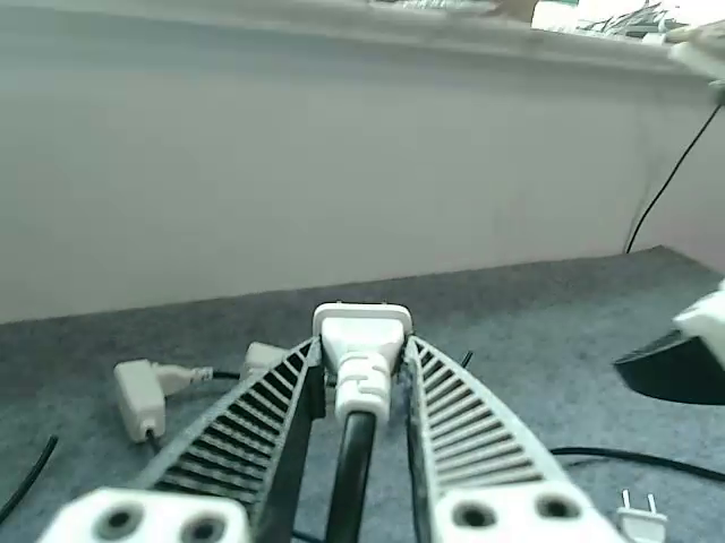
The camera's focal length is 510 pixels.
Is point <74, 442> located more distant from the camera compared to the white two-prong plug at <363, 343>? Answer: Yes
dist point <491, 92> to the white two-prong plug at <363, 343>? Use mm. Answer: Approx. 405 mm
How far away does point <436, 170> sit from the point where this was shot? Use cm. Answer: Approx. 48.4 cm
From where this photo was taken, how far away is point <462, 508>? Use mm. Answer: Approx. 74 mm
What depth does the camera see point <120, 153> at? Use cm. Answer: Approx. 37.6 cm
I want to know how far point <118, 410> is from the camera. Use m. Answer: Approx. 0.338 m
